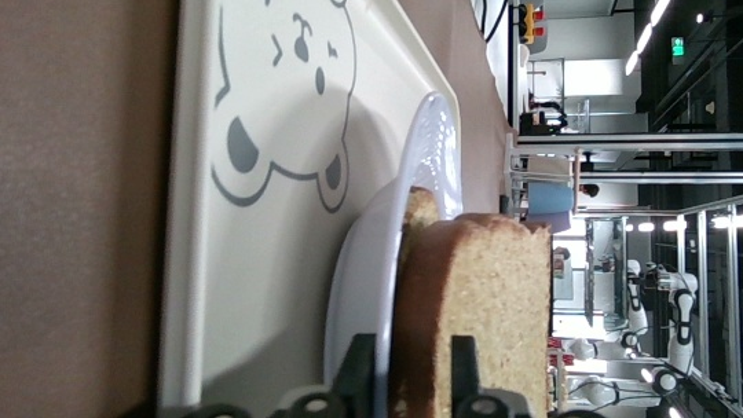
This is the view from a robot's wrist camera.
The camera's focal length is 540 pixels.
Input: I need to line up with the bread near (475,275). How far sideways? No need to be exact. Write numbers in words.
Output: Right two centimetres.
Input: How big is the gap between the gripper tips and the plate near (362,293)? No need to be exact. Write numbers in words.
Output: Three centimetres.
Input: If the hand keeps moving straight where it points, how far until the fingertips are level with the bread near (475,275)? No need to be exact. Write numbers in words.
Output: Three centimetres.
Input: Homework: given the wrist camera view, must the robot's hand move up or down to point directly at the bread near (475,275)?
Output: Up.
